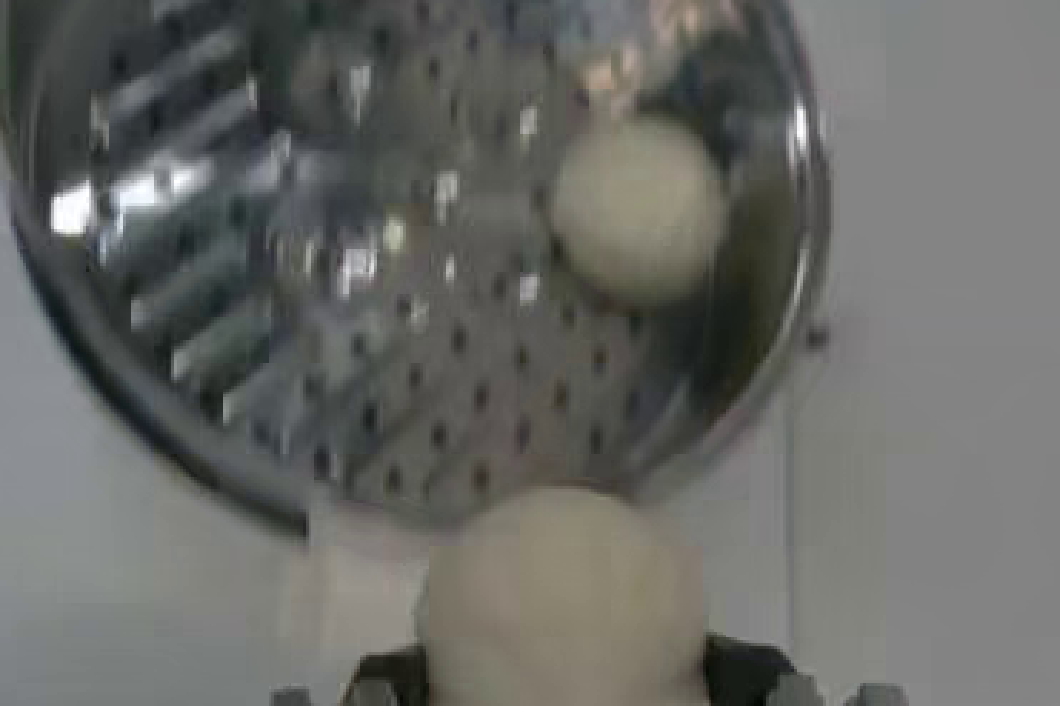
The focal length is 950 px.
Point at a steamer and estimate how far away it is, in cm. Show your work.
Location: (238, 224)
Edges: (15, 217), (827, 217)
Size in pixels = 827 - 15 = 812 px
Actual size: about 27.5 cm
Depth = focal length * actual size / size in pixels = 950 * 27.5 / 812 = 32.2 cm
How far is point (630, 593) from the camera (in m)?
0.234
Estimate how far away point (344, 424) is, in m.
0.351
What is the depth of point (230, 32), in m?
0.362
